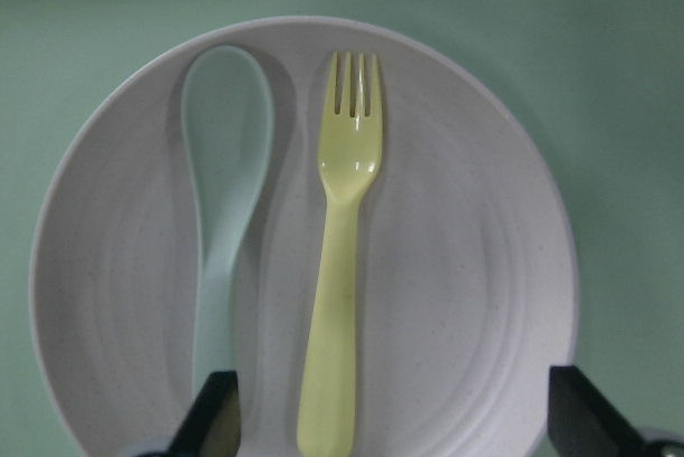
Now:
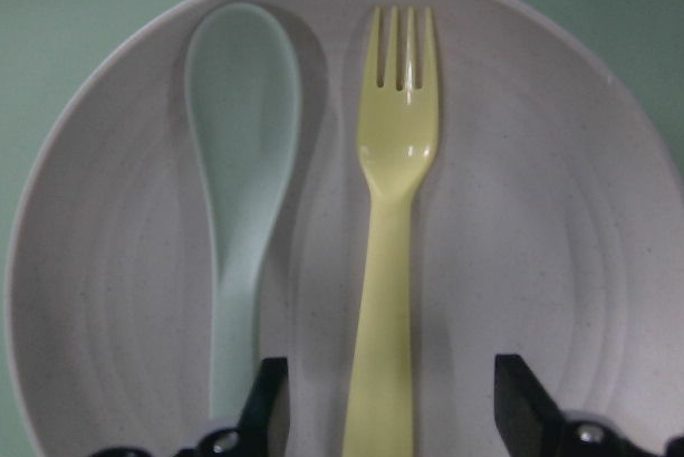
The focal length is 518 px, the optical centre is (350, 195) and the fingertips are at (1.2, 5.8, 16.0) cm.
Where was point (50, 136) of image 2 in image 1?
[73, 146]
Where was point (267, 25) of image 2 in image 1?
[248, 63]
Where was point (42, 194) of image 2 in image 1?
[64, 192]
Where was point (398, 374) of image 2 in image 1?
[344, 344]
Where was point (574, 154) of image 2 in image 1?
[486, 172]
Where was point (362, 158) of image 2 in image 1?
[321, 170]
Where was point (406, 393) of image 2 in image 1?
[351, 360]
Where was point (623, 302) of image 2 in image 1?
[522, 289]
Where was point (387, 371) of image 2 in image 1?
[336, 340]
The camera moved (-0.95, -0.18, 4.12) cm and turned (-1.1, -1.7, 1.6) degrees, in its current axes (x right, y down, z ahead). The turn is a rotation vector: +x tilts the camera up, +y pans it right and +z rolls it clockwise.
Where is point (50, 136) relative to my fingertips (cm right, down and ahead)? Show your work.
In image 1: (73, 146)
Lens distortion: small
Corrected for the turn = (73, 146) rotated by (1.1, 1.7, -1.6) degrees = (91, 144)
Disparity in x = 91 - 50 = 41 px
Pixels from centre = 91 - 350 = -259 px
Depth = (focal length × move right - pixels from centre × move ahead) / disparity = (518 × (-0.95) - (-259) × 4.12) / 41 = (-492.1 - (-1067.08)) / 41 = 574.98 / 41 = 14.0 cm
Right of the camera = (x - centre x) × depth / focal length = (50 - 350) × 14.0 / 518 = -8.1 cm
Down from the camera = (y - centre y) × depth / focal length = (136 - 195) × 14.0 / 518 = -1.6 cm
Offset = (right, down, depth) - fingertips = (-8.1, -1.6, 14.0) - (1.2, 5.8, 16.0) = (-9.3, -7.4, -2.0) cm
Between the fingers? no
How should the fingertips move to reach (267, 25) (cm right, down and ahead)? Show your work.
In image 1: (248, 63)
Lens distortion: small
Corrected for the turn = (248, 63) rotated by (1.1, 1.7, -1.6) degrees = (260, 56)
Disparity in y = 56 - 25 = 31 px
Pixels from centre = 56 - 195 = -139 px
Depth = (focal length × move down - pixels from centre × move ahead) / disparity = (518 × (-0.18) - (-139) × 4.12) / 31 = (-93.24 - (-572.68)) / 31 = 479.44 / 31 = 15.5 cm
Right of the camera = (x - centre x) × depth / focal length = (267 - 350) × 15.5 / 518 = -2.5 cm
Down from the camera = (y - centre y) × depth / focal length = (25 - 195) × 15.5 / 518 = -5.1 cm
Offset = (right, down, depth) - fingertips = (-2.5, -5.1, 15.5) - (1.2, 5.8, 16.0) = (-3.7, -10.9, -0.5) cm
Between the fingers? no
